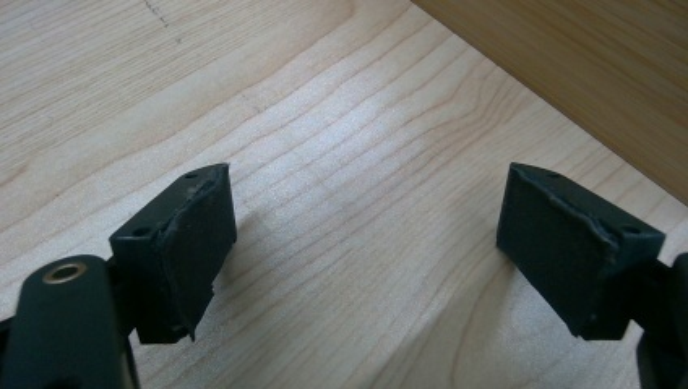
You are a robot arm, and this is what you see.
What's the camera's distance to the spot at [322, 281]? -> The depth is 9.6 cm.
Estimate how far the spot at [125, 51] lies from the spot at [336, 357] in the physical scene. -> Just about 13.0 cm.
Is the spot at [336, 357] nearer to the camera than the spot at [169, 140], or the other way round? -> The spot at [336, 357] is closest.
